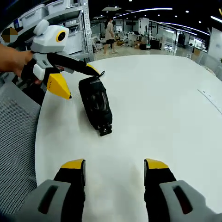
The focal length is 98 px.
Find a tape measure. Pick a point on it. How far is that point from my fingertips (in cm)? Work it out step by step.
Where the fingertips would meet: at (118, 158), depth ≈ 12.5 cm
Tape measure: at (96, 104), depth ≈ 16.0 cm
Ahead = object depth − fingertip depth = 16.0 − 12.5 = 3.5 cm
Right of the fingertips ≈ -3.6 cm
Down from the fingertips ≈ -7.8 cm
Straight-line distance = √(ahead² + right² + down²) = √(3.5² + (-3.6)² + (-7.8)²) = 9.3 cm
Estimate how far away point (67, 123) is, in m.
0.212
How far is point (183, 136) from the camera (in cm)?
17.3
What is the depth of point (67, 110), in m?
0.240
